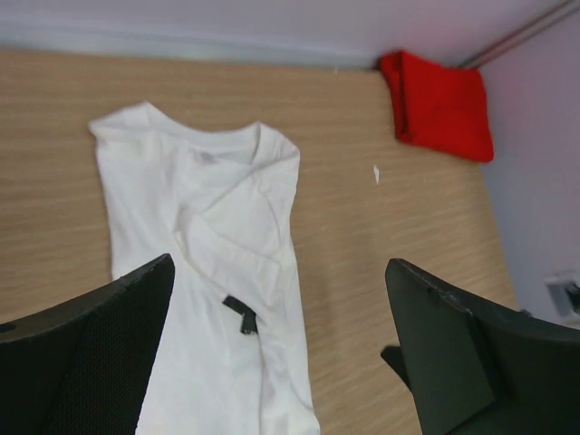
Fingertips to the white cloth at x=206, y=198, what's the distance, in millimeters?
Measured at the fingertips, my distance to the white cloth is 326 mm.
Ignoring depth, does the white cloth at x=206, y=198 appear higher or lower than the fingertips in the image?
In the image, the white cloth at x=206, y=198 appears higher than the fingertips.
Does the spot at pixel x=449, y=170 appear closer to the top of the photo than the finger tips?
Yes.
